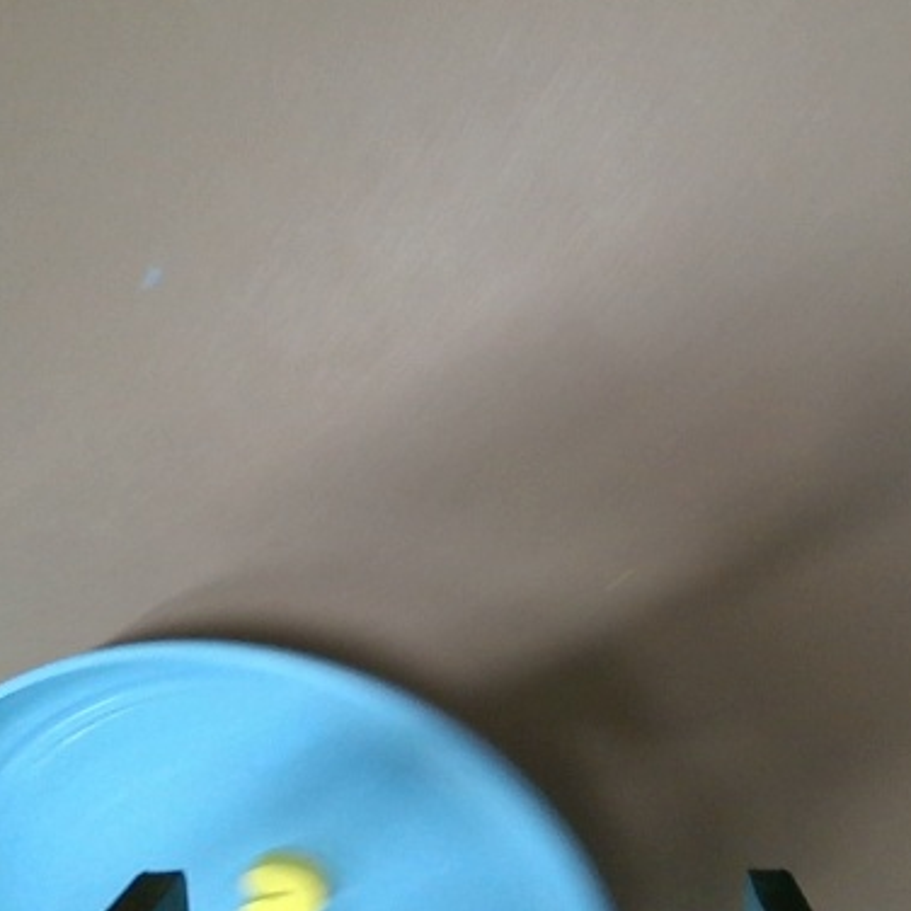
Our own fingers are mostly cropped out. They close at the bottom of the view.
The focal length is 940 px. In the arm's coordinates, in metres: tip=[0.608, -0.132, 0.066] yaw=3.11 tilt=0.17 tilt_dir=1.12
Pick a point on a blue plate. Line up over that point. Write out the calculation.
Blue plate: at (37, 793)
Spot straight below the gripper: (497, 759)
Error right in the image: about -0.121 m
Error up in the image: about -0.021 m
Image right, in the arm's axes = (cos(yaw), sin(yaw)) = (cos(3.11), sin(3.11)) = (-1.000, 0.032)
Image up, in the arm's axes = (-sin(yaw), cos(yaw)) = (-0.032, -1.000)
Move = error right * image right + error up * image up = -0.121 * (-1.000, 0.032) + (-0.021) * (-0.032, -1.000) = (0.122, 0.017) m
Goal = tip + move = (0.608, -0.132) + (0.122, 0.017) = (0.730, -0.115) m
Length of the move = sqrt(0.122^2 + 0.017^2) = 0.123 m
Already lined up (within 0.02 m)? 0.123 >= 0.02, so no
